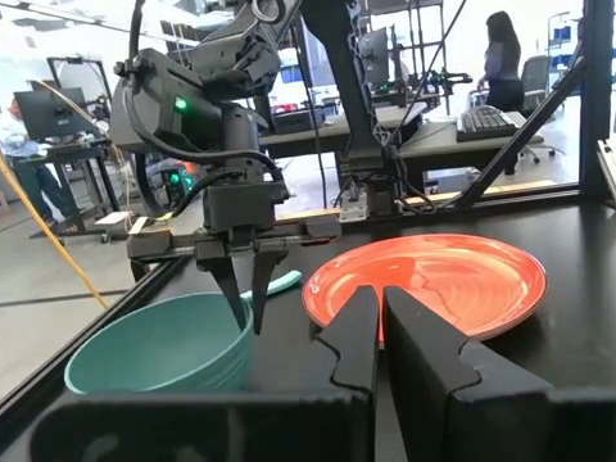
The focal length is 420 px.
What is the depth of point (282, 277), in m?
0.584
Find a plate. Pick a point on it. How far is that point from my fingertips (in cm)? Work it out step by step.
Where the fingertips would meet: at (381, 307), depth ≈ 11.0 cm
Plate: at (470, 275), depth ≈ 50.2 cm
Ahead = object depth - fingertip depth = 50.2 - 11.0 = 39.2 cm
Right of the fingertips ≈ 14.3 cm
Down from the fingertips ≈ 3.0 cm
Total distance = √(ahead² + right² + down²) = √(39.2² + 14.3² + 3.0²) = 41.8 cm
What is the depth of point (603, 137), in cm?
67.8
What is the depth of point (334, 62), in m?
0.619
